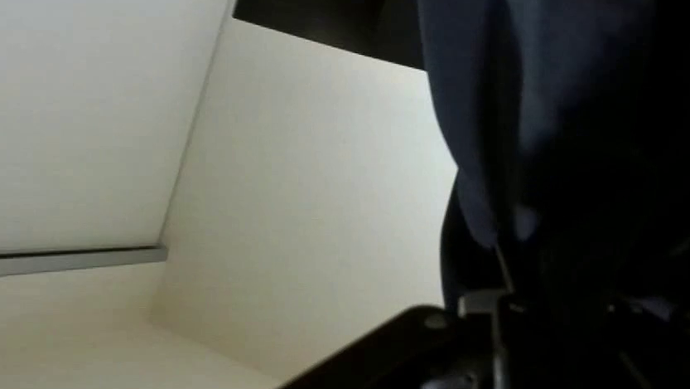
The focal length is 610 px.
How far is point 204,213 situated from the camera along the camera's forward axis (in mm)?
2926

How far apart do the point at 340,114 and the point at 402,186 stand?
0.433m

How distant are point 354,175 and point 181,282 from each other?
0.973 metres

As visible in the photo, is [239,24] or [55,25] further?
[239,24]

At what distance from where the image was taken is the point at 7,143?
222.5 cm

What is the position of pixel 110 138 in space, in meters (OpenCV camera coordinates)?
(-0.923, -0.218, 2.578)

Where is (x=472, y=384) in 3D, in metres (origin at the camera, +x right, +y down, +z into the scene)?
(0.026, 0.038, 0.119)

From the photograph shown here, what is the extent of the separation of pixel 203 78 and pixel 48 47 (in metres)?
0.773

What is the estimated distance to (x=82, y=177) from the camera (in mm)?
2504

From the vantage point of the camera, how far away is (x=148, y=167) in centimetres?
278.7

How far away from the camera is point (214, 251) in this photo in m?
2.880

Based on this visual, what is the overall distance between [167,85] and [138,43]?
0.233 meters

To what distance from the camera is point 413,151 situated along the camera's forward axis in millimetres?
2561

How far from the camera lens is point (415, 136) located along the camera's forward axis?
8.414 feet

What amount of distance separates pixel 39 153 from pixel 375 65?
52.25 inches

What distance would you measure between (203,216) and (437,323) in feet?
9.468

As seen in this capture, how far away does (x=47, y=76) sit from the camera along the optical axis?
7.528ft

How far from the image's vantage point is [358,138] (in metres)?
2.667

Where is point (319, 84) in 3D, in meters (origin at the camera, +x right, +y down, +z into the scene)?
(-0.108, -0.490, 2.772)

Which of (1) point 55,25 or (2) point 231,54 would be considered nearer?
(1) point 55,25

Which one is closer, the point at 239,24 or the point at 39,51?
the point at 39,51
